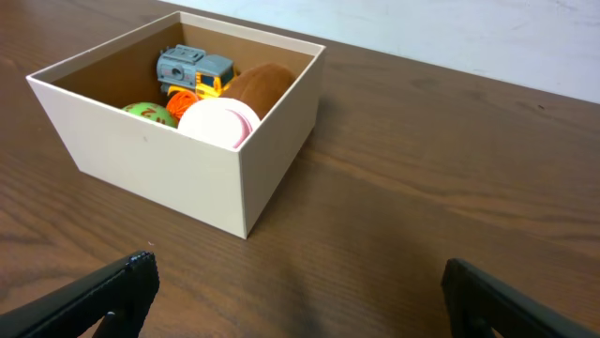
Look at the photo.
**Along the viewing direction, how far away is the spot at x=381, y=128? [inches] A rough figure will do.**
16

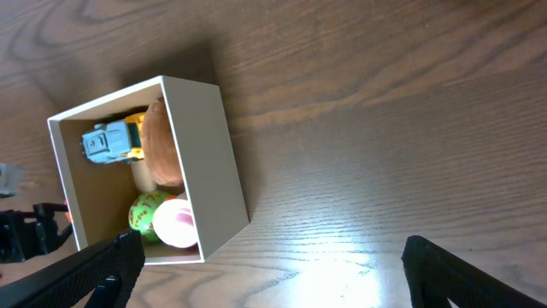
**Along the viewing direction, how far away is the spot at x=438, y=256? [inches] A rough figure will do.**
3

